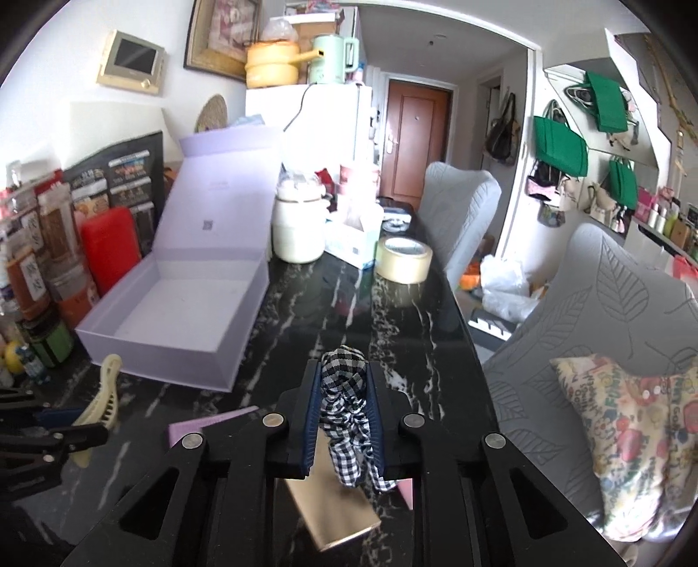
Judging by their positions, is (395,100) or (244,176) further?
(395,100)

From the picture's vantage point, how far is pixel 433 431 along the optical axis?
0.220ft

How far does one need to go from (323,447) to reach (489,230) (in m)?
2.353

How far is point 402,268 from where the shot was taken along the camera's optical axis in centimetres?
45.0

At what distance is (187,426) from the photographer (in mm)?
192

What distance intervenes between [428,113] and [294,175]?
3758 millimetres

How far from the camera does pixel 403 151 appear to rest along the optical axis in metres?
3.406

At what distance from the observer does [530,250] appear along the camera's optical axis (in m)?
1.683

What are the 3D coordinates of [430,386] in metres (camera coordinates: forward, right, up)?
(0.277, 0.097, -0.098)

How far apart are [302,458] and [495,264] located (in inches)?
78.71

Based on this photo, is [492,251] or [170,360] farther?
[492,251]

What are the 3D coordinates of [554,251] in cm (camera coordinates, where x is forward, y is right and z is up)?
(160.8, 165.3, 36.5)

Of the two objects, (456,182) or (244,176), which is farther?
(456,182)

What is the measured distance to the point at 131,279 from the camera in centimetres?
33.0

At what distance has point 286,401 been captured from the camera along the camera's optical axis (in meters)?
0.090

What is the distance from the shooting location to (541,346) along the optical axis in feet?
1.163

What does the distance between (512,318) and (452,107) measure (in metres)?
3.049

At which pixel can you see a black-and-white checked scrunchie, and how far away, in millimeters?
[349, 406], 117 millimeters
